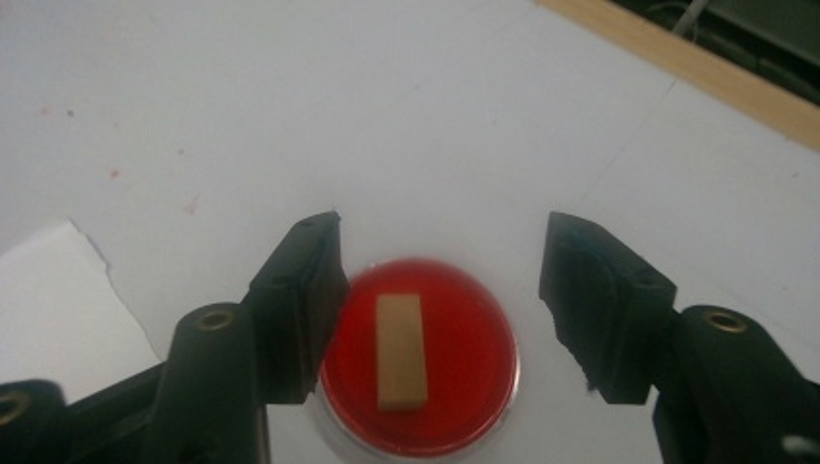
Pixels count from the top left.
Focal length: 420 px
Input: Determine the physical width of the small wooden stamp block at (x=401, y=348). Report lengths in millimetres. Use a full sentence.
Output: A grasp on the small wooden stamp block at (x=401, y=348) requires a jaw opening of about 15 millimetres.
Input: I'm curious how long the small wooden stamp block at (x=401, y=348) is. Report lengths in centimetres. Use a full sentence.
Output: In real life, the small wooden stamp block at (x=401, y=348) is about 3.6 centimetres long.
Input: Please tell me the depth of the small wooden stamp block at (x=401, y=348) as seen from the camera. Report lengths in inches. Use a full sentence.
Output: The distance from the camera to the small wooden stamp block at (x=401, y=348) is 5.3 inches.
